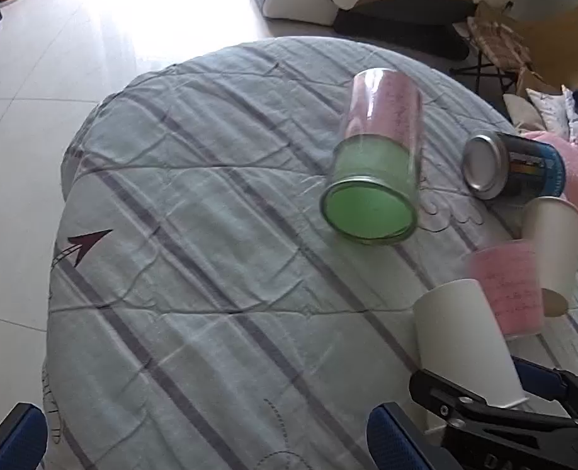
| distance from camera to point (351, 418) | 0.217 m |
| point (408, 22) depth | 1.553 m |
| est. distance point (524, 202) to point (162, 142) | 0.318 m |
| distance from point (408, 22) to point (0, 218) | 1.795 m |
| more distant of point (362, 271) / point (0, 218) | Point (0, 218) |
| depth of point (162, 142) | 0.270 m |
